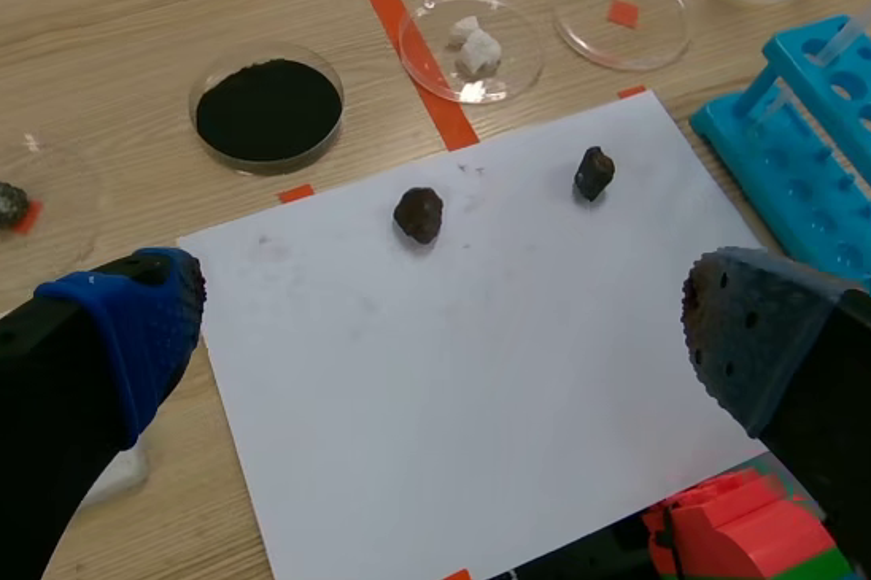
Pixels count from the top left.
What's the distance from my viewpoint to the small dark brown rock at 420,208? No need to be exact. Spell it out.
thirty-two centimetres
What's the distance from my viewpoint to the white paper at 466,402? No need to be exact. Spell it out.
thirty centimetres
